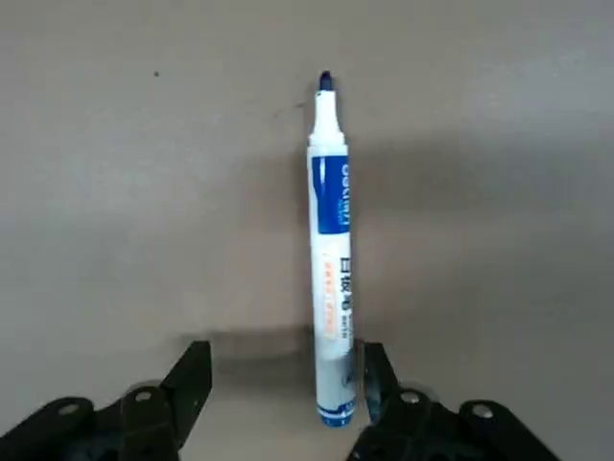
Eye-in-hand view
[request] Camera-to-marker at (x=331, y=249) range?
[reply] 13.5 centimeters
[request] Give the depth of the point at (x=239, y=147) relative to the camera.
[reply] 14.3 centimeters
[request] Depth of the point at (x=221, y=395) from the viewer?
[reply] 15.9 centimeters
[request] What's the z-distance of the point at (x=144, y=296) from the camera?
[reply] 15.3 centimeters
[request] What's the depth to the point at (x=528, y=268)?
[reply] 14.7 centimeters
